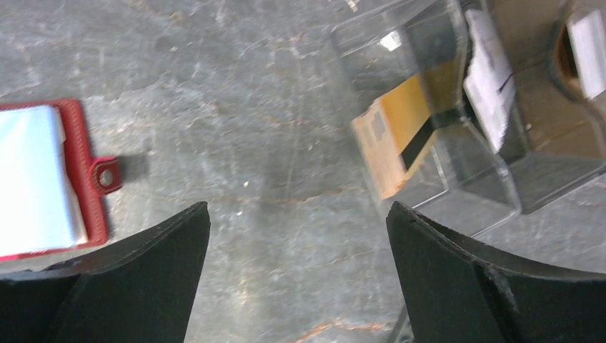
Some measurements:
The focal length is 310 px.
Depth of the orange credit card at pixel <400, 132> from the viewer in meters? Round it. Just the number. 0.20
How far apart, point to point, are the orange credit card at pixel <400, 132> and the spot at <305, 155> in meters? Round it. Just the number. 0.08
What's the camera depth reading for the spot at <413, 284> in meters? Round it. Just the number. 0.12
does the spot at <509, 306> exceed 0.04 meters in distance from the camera yes
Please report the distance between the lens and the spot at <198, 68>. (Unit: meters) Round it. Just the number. 0.22
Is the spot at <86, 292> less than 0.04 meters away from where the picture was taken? no
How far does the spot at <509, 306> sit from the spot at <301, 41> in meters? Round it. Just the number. 0.22
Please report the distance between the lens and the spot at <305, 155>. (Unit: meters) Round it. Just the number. 0.24
